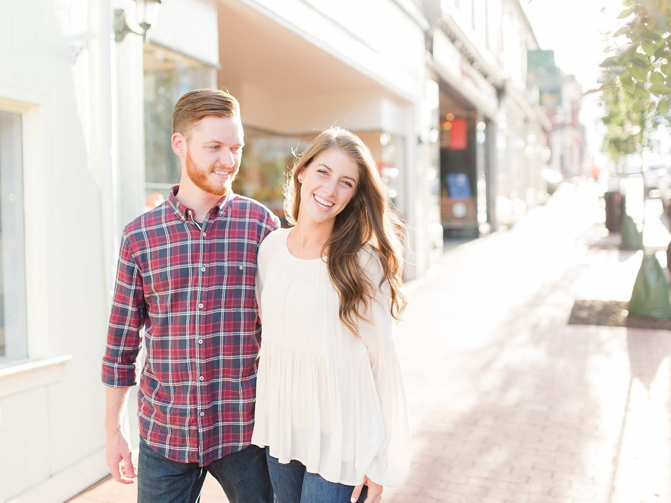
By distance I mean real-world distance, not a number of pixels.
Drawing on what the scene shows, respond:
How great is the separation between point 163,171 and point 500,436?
337cm

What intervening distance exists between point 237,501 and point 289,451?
0.36 metres

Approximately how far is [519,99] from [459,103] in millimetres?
8666

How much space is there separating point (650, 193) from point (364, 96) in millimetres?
21159

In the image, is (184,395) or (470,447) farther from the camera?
(470,447)

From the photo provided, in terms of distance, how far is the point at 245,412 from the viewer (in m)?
2.35

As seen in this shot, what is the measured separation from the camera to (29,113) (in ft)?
12.8

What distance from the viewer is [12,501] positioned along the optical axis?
360 centimetres

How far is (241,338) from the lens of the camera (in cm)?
235

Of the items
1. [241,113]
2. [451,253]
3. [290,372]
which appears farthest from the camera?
[451,253]

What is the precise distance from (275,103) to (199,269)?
1052 cm

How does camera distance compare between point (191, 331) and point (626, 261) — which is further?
point (626, 261)

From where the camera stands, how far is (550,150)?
228 feet

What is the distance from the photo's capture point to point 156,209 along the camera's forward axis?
2.38 meters

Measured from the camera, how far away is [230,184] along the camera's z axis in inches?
95.9

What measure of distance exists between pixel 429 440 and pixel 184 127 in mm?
3433

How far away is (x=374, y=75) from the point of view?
10603 mm

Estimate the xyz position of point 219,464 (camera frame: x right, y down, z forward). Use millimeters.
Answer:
(-397, 727, 2379)

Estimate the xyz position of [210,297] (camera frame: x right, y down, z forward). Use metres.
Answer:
(-0.41, 0.15, 2.30)

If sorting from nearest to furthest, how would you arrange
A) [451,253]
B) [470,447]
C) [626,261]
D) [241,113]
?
[470,447] → [241,113] → [626,261] → [451,253]

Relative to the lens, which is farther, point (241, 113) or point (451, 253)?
point (451, 253)

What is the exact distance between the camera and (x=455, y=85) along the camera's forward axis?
16824 millimetres

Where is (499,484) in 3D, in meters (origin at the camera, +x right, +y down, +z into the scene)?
(0.98, 1.40, 4.21)
